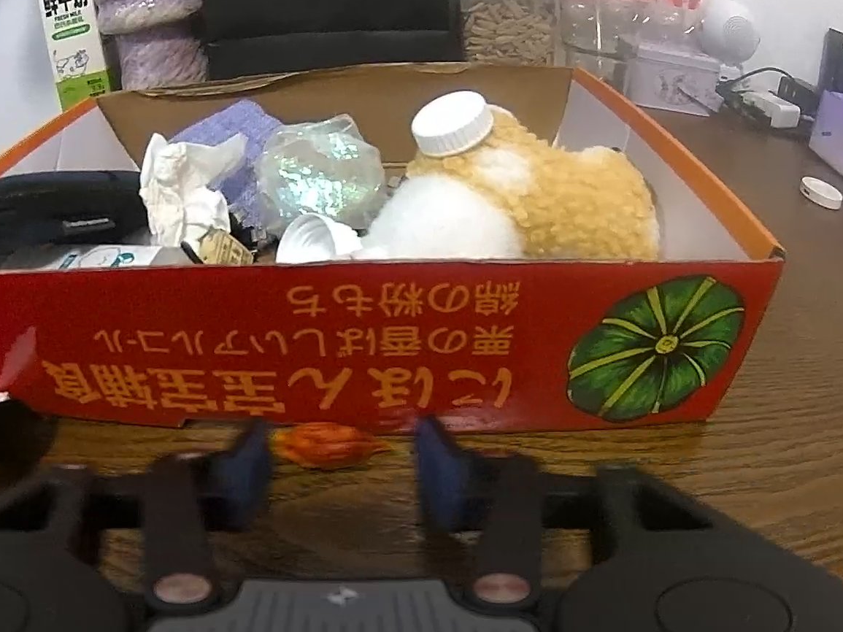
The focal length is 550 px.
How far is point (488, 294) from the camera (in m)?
0.133
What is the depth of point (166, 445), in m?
0.178
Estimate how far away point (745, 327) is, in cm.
13.3
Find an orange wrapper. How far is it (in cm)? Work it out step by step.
Pixel: (326, 444)
Edges: (328, 423), (328, 469)
Apparent size = 469 - 423 = 46 px
Real size: about 1.5 cm
Depth = focal length * real size / apparent size = 550 * 1.5 / 46 = 17.9 cm
